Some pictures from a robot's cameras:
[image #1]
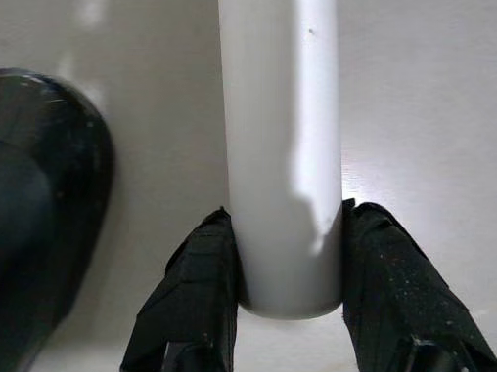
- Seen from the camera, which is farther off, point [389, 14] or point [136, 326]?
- point [389, 14]
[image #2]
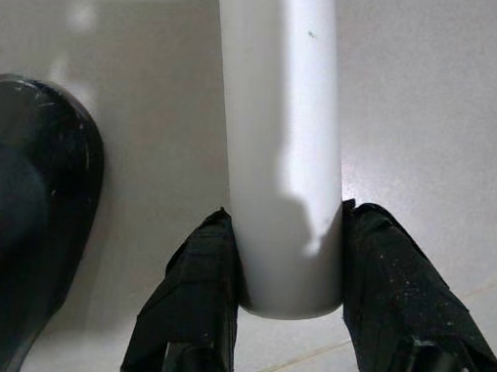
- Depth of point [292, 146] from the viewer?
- 8.2 cm
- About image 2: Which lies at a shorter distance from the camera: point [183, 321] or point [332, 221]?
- point [183, 321]
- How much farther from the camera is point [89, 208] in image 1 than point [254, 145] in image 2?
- 10.0 cm
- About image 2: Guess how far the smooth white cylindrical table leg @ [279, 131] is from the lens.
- 8.2 cm
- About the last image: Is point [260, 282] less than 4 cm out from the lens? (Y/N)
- N
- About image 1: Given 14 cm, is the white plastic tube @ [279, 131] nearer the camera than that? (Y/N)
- Y
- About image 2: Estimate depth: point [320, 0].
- 8.5 cm
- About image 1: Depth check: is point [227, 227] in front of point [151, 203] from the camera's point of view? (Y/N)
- Y
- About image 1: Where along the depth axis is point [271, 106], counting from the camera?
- 8.2 cm
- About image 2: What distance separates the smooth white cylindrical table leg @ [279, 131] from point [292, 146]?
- 0.4 cm
